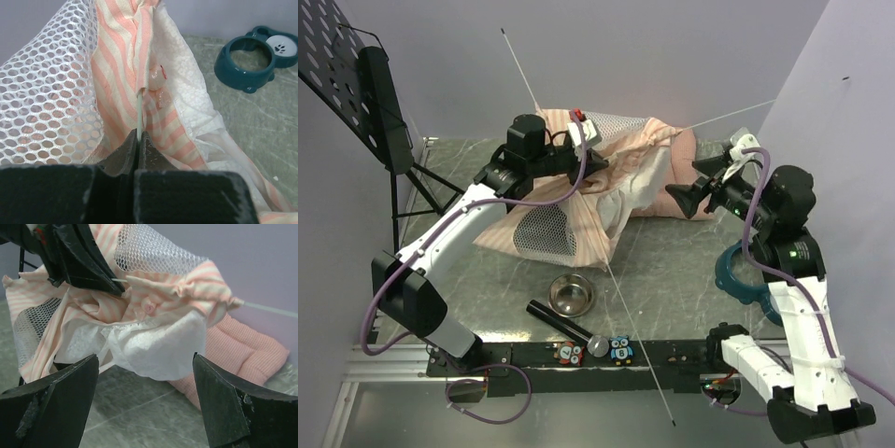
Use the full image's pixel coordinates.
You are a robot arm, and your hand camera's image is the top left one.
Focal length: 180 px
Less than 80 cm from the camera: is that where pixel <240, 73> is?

yes

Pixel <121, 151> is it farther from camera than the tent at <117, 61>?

no

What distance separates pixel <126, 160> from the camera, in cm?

8.6 cm

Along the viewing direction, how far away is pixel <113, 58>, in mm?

176 mm

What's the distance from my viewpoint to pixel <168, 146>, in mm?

181 mm

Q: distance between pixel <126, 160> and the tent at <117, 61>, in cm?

11.4 cm

